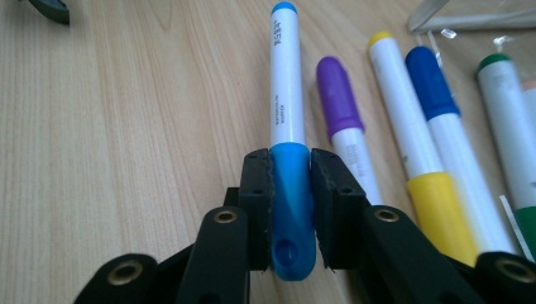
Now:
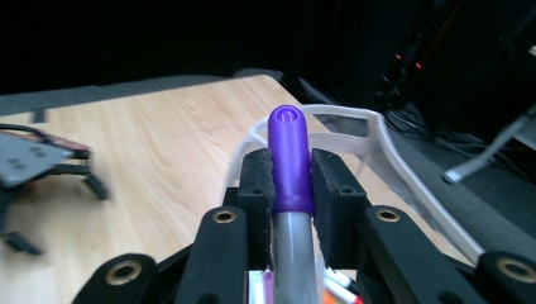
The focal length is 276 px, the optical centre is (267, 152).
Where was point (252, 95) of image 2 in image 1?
out of view
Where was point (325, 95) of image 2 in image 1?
out of view
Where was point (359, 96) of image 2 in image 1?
out of view
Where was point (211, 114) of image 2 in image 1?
out of view
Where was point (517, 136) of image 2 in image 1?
out of view
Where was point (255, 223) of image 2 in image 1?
on the gripper
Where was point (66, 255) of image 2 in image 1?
[117, 33]
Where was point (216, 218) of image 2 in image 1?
on the gripper
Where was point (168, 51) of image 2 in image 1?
out of view
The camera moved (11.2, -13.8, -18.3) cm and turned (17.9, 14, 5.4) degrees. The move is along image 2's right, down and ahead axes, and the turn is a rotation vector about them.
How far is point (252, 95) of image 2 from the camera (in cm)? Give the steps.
In image 1: out of view, so can't triangulate
Depth by eye ≈ 65.7 cm
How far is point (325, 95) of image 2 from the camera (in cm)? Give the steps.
In image 1: out of view, so can't triangulate
Depth by eye ≈ 172.9 cm
